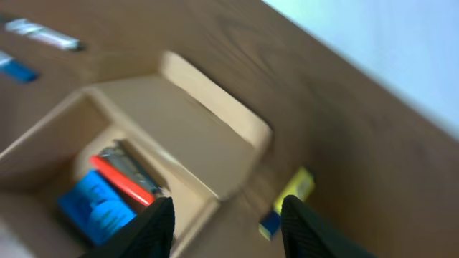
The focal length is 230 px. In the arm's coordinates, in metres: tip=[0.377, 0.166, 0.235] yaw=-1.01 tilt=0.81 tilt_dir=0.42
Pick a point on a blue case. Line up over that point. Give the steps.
Blue case: at (93, 205)
Where the gripper would land: (204, 216)
Error right in the image ≈ -0.132 m
Error up in the image ≈ 0.011 m
Image right, in the arm's axes = (cos(yaw), sin(yaw)) = (cos(-1.01), sin(-1.01)) = (0.532, -0.847)
Image up, in the arm's axes = (-sin(yaw), cos(yaw)) = (0.847, 0.532)
Move = error right × image right + error up × image up = -0.132 × (0.532, -0.847) + 0.011 × (0.847, 0.532) = (-0.061, 0.118) m
New position = tip + move = (0.377, 0.166) + (-0.061, 0.118) = (0.316, 0.284) m
Length of the move = √((-0.061)² + 0.118²) = 0.133 m
Lined up before moving (within 0.02 m)? 0.133 ≥ 0.02, so no
